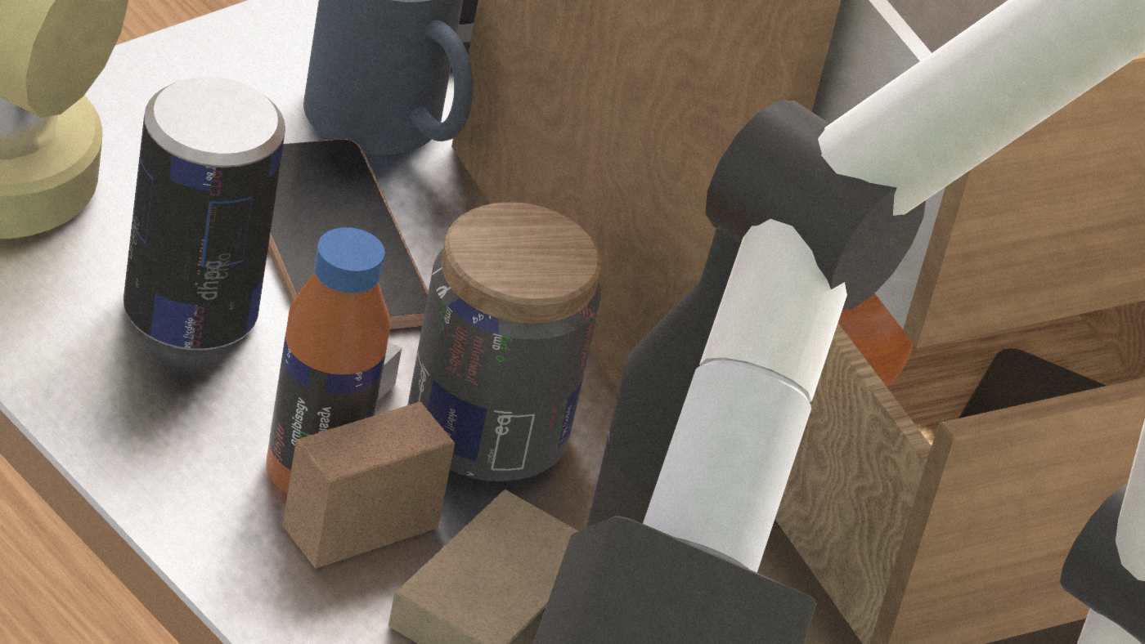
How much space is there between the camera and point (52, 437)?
66.56 inches

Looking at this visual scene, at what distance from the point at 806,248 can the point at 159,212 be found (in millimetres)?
514

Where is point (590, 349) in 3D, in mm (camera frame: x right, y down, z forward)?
(9, 14, 1802)

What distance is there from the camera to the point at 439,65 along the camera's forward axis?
1873mm

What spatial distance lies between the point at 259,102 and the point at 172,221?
69 mm

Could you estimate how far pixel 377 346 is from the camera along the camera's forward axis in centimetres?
163.6

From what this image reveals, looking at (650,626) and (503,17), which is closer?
(650,626)

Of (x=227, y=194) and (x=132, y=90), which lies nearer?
(x=227, y=194)

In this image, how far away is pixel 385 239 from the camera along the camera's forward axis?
1.828m

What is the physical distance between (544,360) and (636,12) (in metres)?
0.170

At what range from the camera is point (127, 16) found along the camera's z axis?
3164mm

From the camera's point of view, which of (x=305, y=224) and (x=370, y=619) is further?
(x=305, y=224)

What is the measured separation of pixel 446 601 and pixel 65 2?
0.345 meters

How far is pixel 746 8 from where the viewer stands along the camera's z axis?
1.602m

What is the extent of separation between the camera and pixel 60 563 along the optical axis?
8.691ft

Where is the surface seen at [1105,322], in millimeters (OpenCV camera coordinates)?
(270, 0, 1840)

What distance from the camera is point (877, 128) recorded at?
4.140ft
